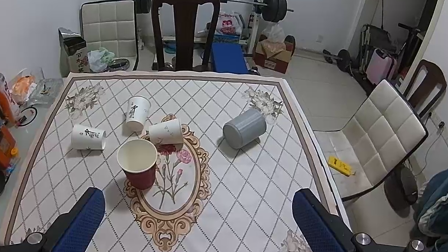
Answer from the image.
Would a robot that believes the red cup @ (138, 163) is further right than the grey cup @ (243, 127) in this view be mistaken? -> yes
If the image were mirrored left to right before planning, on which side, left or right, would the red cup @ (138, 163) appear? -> right
